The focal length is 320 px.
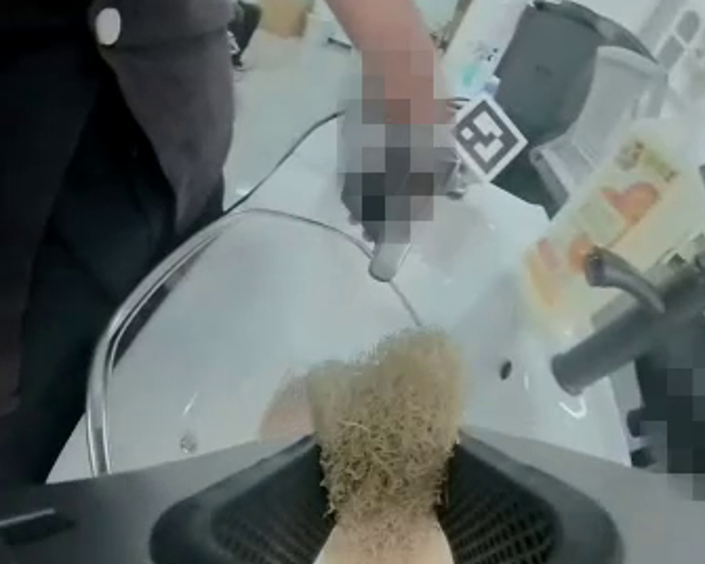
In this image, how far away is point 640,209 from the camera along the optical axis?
0.198 meters

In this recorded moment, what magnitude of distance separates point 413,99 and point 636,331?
267 millimetres

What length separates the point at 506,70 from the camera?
4.246 feet

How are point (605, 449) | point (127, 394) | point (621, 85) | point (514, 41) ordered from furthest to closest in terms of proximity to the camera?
point (514, 41) > point (621, 85) > point (605, 449) > point (127, 394)

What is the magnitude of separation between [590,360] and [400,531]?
23.9cm

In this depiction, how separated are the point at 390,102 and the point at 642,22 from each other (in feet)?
10.131

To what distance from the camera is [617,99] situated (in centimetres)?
72.8

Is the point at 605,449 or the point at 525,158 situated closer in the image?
the point at 605,449

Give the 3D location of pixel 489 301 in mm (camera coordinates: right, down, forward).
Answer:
(145, 22, 320)

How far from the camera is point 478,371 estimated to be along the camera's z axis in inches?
10.13

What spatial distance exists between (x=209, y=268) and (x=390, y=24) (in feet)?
0.851

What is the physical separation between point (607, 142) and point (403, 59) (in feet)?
3.335

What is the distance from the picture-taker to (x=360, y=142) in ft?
0.854

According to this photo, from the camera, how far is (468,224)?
403 millimetres

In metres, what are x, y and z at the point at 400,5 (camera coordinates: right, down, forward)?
(0.037, -0.251, 0.230)

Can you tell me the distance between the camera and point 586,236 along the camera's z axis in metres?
0.249

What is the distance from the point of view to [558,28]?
0.970 m

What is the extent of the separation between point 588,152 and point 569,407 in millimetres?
1062

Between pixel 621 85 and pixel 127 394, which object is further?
pixel 621 85

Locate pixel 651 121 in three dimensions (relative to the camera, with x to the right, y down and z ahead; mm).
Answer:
(268, -147, 195)

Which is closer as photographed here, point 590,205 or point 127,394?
point 127,394

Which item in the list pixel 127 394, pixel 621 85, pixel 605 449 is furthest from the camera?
pixel 621 85

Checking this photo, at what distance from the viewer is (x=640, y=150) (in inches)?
7.77
